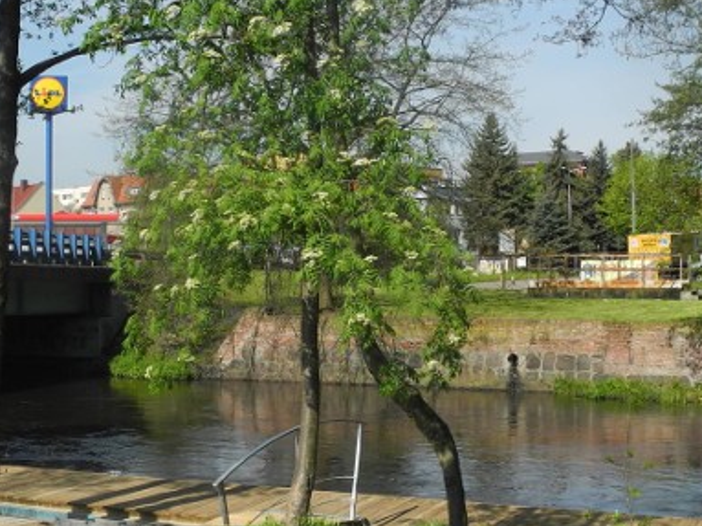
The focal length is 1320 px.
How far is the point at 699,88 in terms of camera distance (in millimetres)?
36593

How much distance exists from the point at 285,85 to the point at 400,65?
2005 mm

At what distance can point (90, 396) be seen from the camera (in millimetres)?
41009

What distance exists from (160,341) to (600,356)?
107 ft

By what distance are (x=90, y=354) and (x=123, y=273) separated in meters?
40.1

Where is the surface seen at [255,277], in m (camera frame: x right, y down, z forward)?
(-0.90, 0.14, 12.52)

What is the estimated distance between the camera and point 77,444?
29.3 meters

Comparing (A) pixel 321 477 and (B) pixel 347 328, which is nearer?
(B) pixel 347 328

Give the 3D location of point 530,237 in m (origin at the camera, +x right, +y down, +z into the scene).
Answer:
(10.47, -1.48, 79.79)

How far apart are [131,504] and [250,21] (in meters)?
8.04

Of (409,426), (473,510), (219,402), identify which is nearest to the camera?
(473,510)

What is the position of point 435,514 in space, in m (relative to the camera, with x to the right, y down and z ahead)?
(1.09, 3.29, 17.42)

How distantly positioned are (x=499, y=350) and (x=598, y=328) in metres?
3.27

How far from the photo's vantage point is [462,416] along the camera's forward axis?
118 feet

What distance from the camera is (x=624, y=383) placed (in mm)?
41757

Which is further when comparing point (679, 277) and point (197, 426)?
point (679, 277)

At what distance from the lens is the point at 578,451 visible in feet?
95.6

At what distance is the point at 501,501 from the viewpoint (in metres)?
21.9

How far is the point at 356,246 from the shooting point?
38.9 ft

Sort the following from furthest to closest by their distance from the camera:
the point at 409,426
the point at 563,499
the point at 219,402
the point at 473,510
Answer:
the point at 219,402, the point at 409,426, the point at 563,499, the point at 473,510

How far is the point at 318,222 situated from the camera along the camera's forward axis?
36.8 feet

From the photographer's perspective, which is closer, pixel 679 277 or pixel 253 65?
pixel 253 65

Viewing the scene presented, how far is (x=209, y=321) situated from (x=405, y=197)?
2.29 meters
